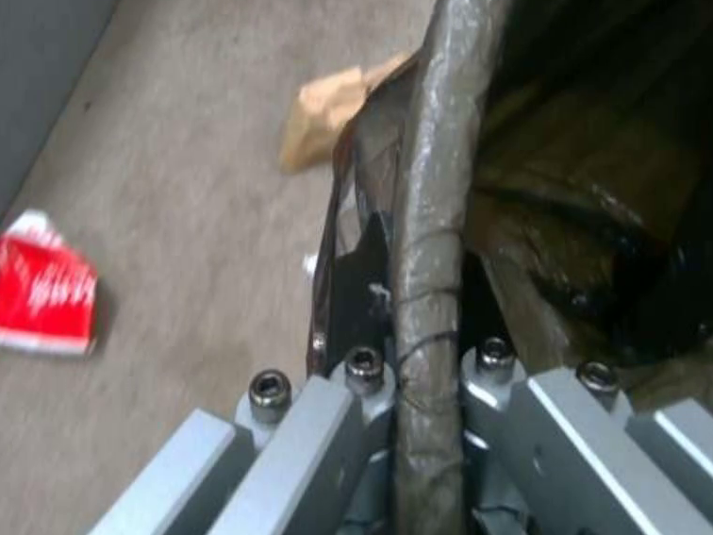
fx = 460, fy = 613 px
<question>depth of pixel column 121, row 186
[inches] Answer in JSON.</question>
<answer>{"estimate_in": 23.3}</answer>
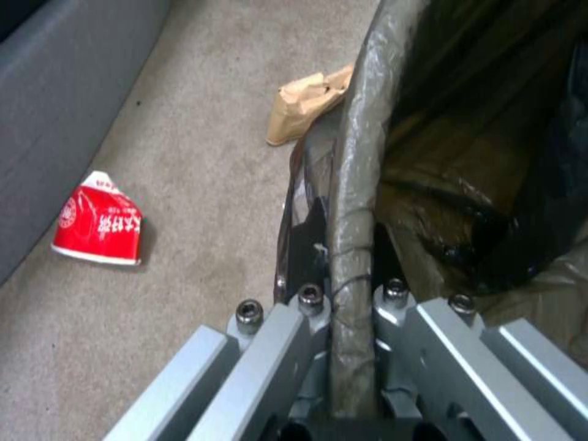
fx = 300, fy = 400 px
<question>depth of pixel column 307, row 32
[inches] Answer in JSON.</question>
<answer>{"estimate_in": 30.3}</answer>
